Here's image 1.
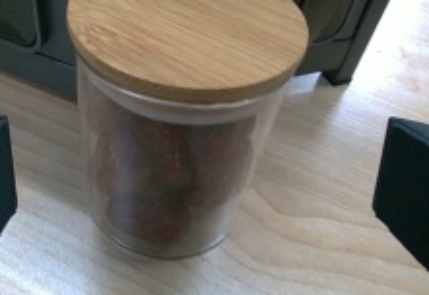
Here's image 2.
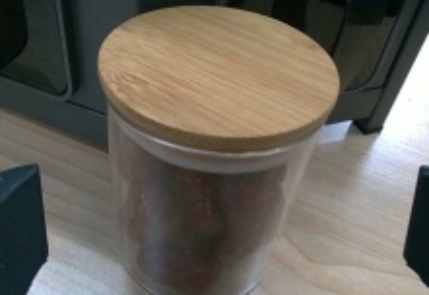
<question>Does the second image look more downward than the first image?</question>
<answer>no</answer>
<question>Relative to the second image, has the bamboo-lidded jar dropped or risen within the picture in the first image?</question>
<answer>risen</answer>
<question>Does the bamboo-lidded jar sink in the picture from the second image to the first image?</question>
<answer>no</answer>
